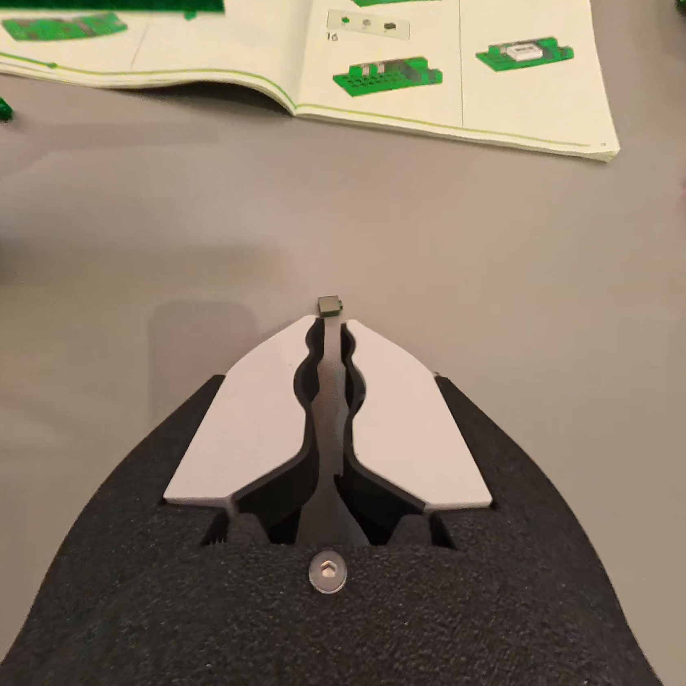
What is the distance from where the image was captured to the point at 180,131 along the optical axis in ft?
0.599

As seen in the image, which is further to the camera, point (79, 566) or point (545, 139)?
point (545, 139)

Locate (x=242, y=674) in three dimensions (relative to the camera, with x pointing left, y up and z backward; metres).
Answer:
(0.012, -0.041, -0.039)

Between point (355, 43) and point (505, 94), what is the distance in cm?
10.1

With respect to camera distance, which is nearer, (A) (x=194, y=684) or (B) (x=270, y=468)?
(A) (x=194, y=684)

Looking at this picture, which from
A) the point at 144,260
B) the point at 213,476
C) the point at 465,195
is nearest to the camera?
the point at 213,476

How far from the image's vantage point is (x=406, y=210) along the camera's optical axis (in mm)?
186

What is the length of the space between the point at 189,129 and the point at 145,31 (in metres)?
0.071

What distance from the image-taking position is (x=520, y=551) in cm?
5.6

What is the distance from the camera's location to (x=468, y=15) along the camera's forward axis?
0.230 meters

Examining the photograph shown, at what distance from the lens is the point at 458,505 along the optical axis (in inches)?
2.48

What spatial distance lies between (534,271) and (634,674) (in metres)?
0.177

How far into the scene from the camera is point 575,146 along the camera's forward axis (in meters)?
0.208

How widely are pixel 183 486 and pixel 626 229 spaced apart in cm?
25.8

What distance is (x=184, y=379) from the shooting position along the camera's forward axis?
0.485 ft

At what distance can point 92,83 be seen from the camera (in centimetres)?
18.2

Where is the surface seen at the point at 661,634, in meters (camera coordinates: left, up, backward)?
(-0.136, -0.125, -0.144)

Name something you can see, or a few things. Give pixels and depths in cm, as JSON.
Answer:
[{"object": "tiny dark green brick", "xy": [330, 307], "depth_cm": 16.0}]
